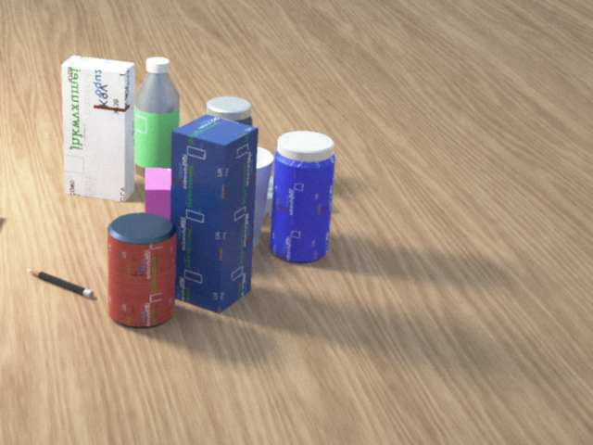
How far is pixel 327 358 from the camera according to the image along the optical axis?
129.1cm

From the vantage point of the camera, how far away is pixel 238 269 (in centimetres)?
137.4

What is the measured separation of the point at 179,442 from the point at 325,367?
0.20 meters

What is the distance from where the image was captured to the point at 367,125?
6.361 feet

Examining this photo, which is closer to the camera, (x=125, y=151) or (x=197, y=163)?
(x=197, y=163)

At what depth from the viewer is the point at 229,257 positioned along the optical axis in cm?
134.7

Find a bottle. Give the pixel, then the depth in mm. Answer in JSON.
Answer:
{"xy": [156, 118], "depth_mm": 1656}

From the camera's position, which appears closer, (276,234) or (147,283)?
(147,283)

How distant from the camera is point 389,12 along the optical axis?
8.418 ft

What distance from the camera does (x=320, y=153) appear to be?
1.43 metres

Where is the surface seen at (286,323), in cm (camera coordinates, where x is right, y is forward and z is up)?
(-1.1, 135.3, -11.3)

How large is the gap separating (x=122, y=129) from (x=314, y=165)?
0.29m

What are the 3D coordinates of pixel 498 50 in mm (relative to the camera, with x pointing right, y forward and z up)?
(394, 2360, 336)

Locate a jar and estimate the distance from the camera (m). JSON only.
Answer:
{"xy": [302, 197], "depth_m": 1.442}

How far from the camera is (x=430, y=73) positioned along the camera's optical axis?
2202 mm

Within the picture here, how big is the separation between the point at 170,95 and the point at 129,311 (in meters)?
0.44

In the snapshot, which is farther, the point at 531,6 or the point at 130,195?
the point at 531,6

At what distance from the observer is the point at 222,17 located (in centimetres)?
245.8

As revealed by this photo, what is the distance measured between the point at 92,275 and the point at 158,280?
157mm
